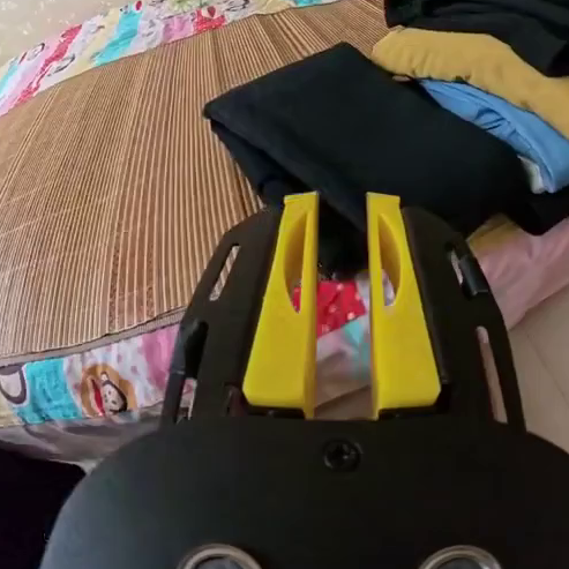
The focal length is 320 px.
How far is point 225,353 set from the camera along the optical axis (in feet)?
0.246

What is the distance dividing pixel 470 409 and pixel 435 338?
0.018 m

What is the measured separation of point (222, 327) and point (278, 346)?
1.5cm

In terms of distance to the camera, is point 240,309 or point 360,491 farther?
point 240,309

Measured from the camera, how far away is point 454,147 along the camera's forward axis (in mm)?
214

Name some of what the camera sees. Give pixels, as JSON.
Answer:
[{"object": "bed", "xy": [52, 184]}, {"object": "black long pants", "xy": [369, 132]}]

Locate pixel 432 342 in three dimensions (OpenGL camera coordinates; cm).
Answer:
(3.3, -1.4, -7.0)

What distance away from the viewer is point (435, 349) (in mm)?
68

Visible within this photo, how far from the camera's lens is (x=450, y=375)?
63mm

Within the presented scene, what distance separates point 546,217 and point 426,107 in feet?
0.483

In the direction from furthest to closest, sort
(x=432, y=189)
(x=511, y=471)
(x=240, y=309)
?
(x=432, y=189) → (x=240, y=309) → (x=511, y=471)

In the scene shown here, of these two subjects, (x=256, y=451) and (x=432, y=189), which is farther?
(x=432, y=189)

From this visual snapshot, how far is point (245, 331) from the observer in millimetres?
78

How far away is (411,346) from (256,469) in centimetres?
4.1

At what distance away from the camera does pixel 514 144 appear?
202 millimetres

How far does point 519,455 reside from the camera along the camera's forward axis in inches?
1.75

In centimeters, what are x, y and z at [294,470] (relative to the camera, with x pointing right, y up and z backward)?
(0.1, -3.1, -5.1)

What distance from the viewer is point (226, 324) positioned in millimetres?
80
